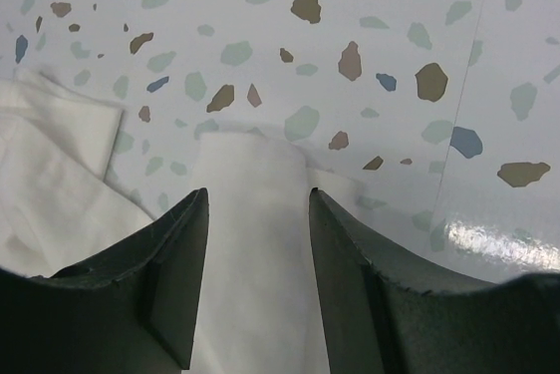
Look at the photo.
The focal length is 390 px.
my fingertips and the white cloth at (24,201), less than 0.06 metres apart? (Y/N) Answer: N
